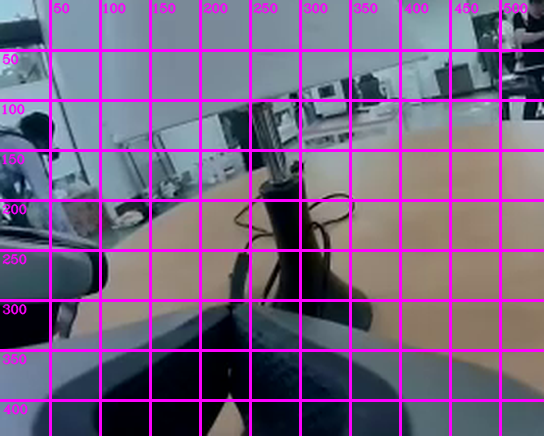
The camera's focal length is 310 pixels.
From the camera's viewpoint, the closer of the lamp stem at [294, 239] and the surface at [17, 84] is the lamp stem at [294, 239].
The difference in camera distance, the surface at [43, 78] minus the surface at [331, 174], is 2.2 m.
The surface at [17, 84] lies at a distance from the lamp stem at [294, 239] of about 4.1 m.
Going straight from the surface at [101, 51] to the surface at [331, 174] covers 3.9 m.
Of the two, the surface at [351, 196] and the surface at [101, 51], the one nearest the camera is the surface at [351, 196].
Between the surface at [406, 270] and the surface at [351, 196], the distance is 0.2 m.
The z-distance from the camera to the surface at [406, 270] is 0.3 m.
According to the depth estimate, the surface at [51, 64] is 2.8 m from the camera.
